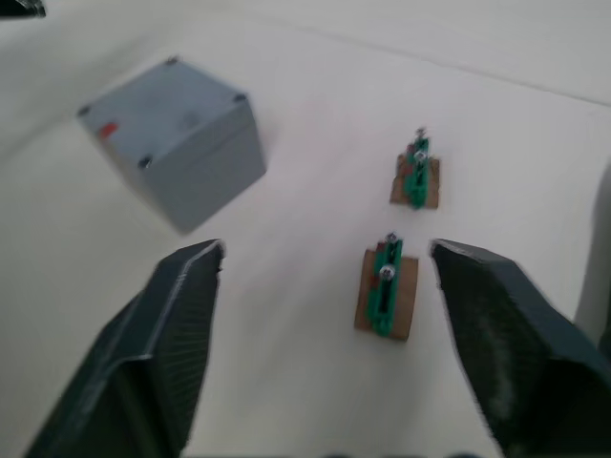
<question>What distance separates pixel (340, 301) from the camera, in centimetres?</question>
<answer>17.8 centimetres</answer>
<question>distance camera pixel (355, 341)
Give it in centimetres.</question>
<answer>16.6 centimetres</answer>
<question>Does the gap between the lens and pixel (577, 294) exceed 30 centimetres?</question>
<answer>No</answer>
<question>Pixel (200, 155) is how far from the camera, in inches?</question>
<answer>7.3 inches</answer>
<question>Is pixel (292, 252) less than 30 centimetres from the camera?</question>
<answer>Yes</answer>
